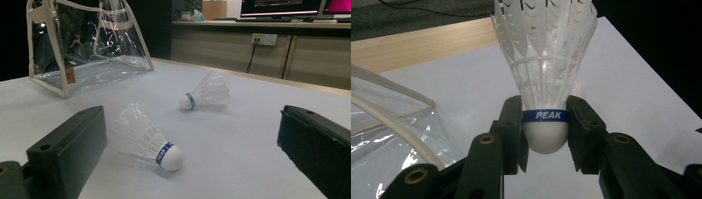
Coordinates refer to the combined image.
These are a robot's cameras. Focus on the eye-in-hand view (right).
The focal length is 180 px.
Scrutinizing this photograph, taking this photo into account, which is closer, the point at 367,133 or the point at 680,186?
the point at 680,186

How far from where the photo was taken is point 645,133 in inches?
15.54

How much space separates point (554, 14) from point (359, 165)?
1.025 ft

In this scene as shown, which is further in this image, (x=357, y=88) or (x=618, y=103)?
(x=618, y=103)

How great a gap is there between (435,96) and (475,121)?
0.081m

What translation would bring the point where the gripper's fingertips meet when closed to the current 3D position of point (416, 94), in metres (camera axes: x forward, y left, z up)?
(0.137, 0.165, 0.015)

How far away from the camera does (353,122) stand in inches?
10.22

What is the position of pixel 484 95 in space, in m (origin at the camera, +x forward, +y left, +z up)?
(0.333, 0.078, 0.007)

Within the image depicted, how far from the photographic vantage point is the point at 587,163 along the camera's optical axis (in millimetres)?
78

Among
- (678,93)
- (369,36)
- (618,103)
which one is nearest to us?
(618,103)

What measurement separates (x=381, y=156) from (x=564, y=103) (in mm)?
284

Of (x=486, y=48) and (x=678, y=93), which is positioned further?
(x=678, y=93)

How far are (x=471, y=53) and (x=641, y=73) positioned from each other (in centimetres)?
43.8

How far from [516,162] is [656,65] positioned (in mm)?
686

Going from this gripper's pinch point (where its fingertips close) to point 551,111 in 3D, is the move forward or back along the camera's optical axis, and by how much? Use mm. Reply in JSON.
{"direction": "back", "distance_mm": 24}

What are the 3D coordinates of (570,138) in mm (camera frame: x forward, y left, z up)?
(92, -22, -20)

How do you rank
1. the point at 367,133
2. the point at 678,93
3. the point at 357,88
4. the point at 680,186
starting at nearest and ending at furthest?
the point at 680,186 < the point at 367,133 < the point at 357,88 < the point at 678,93

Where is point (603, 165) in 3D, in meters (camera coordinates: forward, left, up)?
(0.073, -0.032, -0.027)

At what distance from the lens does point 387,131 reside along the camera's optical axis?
26.5cm

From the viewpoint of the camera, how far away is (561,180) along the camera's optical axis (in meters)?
0.303

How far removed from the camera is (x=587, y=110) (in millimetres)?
87

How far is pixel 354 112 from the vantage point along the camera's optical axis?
26.6 cm

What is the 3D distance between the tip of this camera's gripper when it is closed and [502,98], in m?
0.233

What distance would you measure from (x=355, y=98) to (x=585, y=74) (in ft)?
1.342

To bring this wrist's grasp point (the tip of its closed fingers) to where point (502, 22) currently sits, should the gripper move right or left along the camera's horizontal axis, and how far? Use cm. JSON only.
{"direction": "left", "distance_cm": 2.1}

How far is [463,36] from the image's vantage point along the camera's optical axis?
40.8 centimetres

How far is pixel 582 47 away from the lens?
0.297 ft
